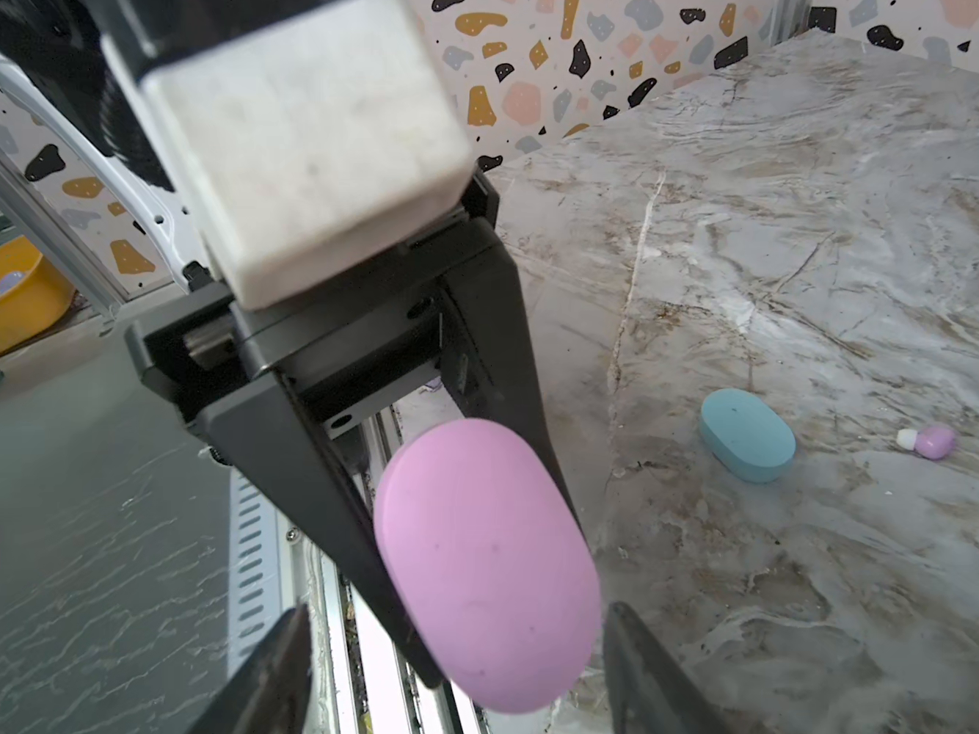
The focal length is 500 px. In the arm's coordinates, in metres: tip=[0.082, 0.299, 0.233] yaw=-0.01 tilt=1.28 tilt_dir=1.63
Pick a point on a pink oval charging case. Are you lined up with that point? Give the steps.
Pink oval charging case: pixel (483, 562)
Spot straight below the gripper: (456, 640)
Gap right in the picture ≈ 0.007 m
Gap up in the picture ≈ 0.012 m
Picture right, in the arm's axes = (cos(yaw), sin(yaw)) = (cos(-0.01), sin(-0.01)) = (1.000, -0.010)
Picture up, in the arm's axes = (-sin(yaw), cos(yaw)) = (0.010, 1.000)
Move = gap right × picture right + gap up × picture up = 0.007 × (1.000, -0.010) + 0.012 × (0.010, 1.000) = (0.007, 0.012) m
Target = tip + move = (0.082, 0.299) + (0.007, 0.012) = (0.089, 0.311) m
Distance to move = √(0.007² + 0.012²) = 0.014 m
Lined up (within 0.02 m)? 0.014 < 0.02, so yes
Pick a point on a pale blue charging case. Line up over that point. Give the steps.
Pale blue charging case: pixel (747, 434)
Spot straight below the gripper: (456, 640)
Gap right in the picture ≈ 0.145 m
Gap up in the picture ≈ 0.154 m
Picture right, in the arm's axes = (cos(yaw), sin(yaw)) = (cos(-0.01), sin(-0.01)) = (1.000, -0.010)
Picture up, in the arm's axes = (-sin(yaw), cos(yaw)) = (0.010, 1.000)
Move = gap right × picture right + gap up × picture up = 0.145 × (1.000, -0.010) + 0.154 × (0.010, 1.000) = (0.147, 0.153) m
Target = tip + move = (0.082, 0.299) + (0.147, 0.153) = (0.229, 0.452) m
Distance to move = √(0.147² + 0.153²) = 0.212 m
Already lined up (within 0.02 m)? 0.212 ≥ 0.02, so no
